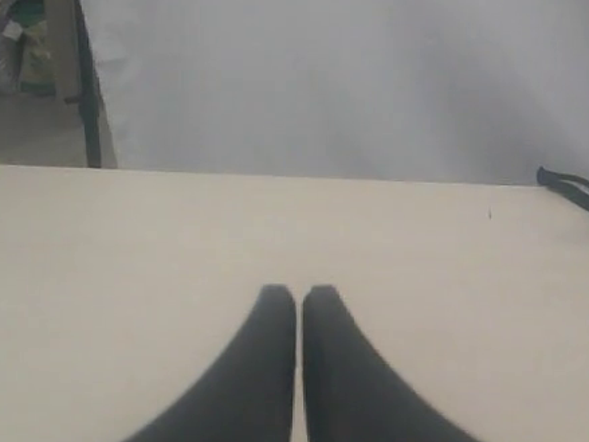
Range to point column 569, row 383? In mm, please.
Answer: 442
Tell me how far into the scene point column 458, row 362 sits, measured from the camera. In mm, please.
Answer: 459
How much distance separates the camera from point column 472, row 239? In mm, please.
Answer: 626
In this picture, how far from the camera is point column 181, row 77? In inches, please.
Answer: 38.4
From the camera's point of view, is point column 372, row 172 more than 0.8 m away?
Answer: yes
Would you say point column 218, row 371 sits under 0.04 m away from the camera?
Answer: no
